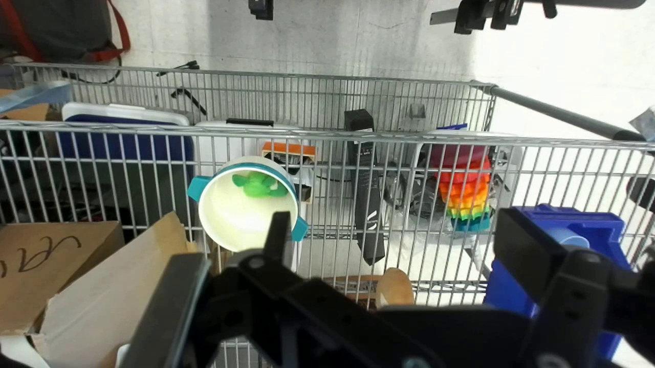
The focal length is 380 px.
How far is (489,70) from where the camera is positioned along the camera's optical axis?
4.038 feet

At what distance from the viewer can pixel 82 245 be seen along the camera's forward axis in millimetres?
481

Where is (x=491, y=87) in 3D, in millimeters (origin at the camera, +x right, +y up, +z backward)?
(516, 313, -1192)

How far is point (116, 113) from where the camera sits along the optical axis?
36.83 inches

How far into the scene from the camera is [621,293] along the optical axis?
4.34 inches

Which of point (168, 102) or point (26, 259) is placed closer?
point (26, 259)

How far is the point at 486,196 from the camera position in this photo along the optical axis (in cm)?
98.4

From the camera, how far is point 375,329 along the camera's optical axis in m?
0.078

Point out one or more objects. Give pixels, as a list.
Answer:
- wire shelf [327, 134]
- multicoloured toy [465, 191]

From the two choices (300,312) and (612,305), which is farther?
(612,305)

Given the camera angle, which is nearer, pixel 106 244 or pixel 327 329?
pixel 327 329

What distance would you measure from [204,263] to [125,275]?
15.43 inches

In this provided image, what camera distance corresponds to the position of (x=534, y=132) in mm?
1297

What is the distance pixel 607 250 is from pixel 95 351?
654mm

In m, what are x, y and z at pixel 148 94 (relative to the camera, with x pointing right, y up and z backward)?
(-0.563, 0.284, -1.175)

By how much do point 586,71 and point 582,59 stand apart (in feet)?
0.154

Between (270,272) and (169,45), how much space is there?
1.210m

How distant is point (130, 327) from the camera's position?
1.483 feet
